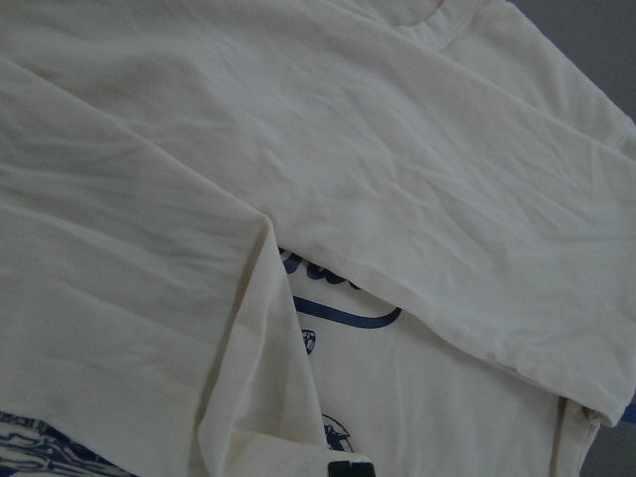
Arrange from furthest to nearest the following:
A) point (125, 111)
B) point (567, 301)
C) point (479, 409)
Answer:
point (567, 301), point (479, 409), point (125, 111)

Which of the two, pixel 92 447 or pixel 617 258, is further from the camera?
pixel 617 258

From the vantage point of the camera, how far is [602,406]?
21.8 centimetres

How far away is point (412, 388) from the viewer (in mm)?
209

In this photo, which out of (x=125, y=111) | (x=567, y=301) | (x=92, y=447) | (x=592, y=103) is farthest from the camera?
(x=592, y=103)

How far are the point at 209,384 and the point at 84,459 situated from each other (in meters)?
0.05

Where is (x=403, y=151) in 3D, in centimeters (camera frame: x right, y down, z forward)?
(4.2, -4.5, 23.0)

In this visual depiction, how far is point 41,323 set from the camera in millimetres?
170

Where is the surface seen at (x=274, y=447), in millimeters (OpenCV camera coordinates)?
(-17, 78, 175)

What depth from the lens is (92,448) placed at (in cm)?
16.8

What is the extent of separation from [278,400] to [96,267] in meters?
0.09

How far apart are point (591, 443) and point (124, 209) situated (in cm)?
24.5

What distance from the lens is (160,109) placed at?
0.654ft

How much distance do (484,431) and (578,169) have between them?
0.15m

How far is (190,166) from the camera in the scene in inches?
7.77

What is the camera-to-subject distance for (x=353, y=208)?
8.50 inches

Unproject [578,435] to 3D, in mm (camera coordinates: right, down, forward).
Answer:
(128, 96, 227)

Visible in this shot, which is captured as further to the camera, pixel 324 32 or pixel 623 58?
pixel 623 58

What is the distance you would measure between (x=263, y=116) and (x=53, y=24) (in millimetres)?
95

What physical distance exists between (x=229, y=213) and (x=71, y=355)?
0.263 ft

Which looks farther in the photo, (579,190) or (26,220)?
(579,190)

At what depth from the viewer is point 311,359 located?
0.20 meters

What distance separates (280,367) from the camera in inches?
7.58
